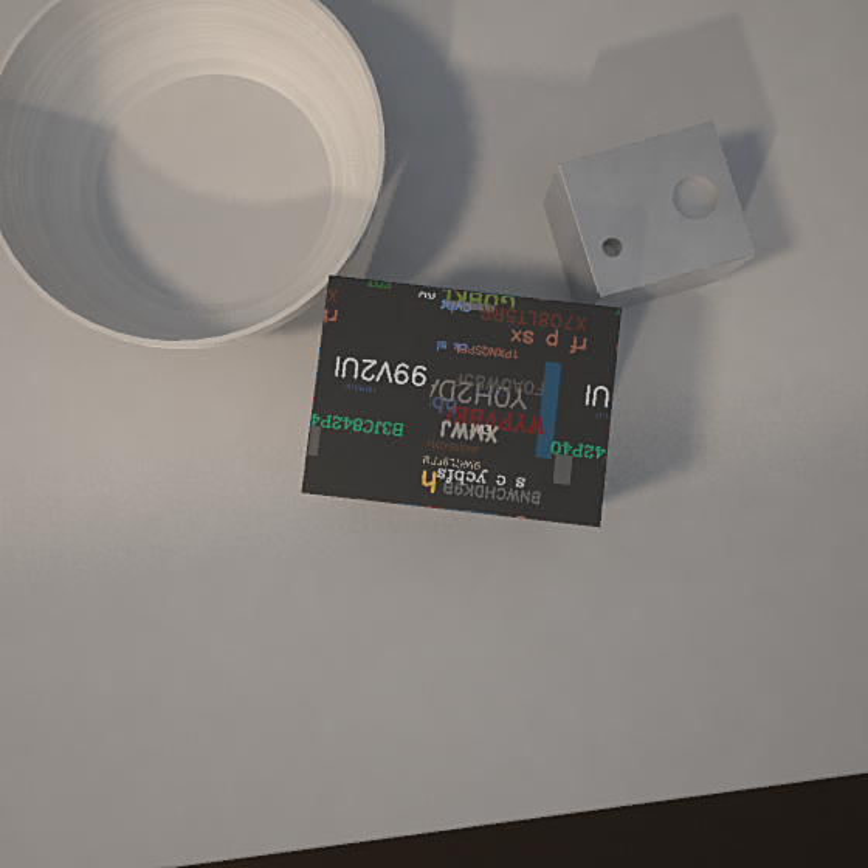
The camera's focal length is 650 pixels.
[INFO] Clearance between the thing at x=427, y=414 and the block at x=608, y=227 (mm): 10 millimetres
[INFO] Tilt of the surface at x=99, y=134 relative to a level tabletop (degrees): 34°
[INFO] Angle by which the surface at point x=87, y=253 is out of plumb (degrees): 51°
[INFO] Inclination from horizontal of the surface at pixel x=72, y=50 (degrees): 63°
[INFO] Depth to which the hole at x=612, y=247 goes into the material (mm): 9 millimetres
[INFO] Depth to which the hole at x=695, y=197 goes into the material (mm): 4 millimetres
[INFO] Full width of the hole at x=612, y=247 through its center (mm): 9 millimetres
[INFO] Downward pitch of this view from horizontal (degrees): 86°
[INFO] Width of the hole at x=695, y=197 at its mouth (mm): 19 millimetres
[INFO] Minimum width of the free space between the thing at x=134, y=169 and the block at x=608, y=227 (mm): 75 millimetres
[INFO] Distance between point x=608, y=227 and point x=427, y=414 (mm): 117 millimetres
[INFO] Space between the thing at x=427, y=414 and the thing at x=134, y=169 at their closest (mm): 5 millimetres
